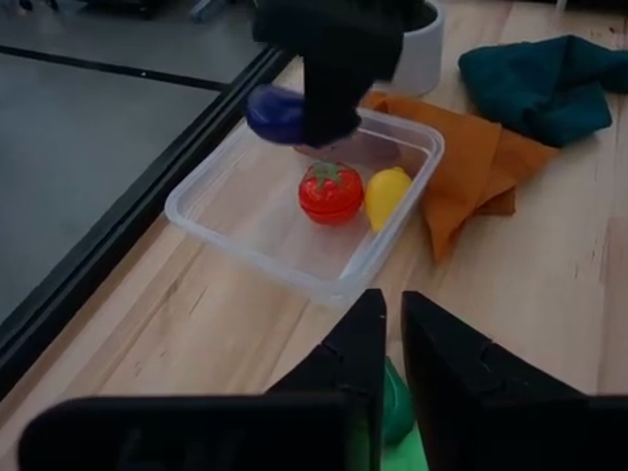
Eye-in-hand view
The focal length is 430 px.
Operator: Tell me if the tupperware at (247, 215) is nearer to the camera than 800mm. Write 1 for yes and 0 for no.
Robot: 1
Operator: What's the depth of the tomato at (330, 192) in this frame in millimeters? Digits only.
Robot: 335
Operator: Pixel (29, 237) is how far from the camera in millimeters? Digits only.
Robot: 1836
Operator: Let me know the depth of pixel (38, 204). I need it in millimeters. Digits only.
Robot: 1964
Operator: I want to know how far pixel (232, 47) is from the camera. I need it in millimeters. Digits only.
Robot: 2662
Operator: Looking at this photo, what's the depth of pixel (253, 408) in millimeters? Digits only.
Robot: 35
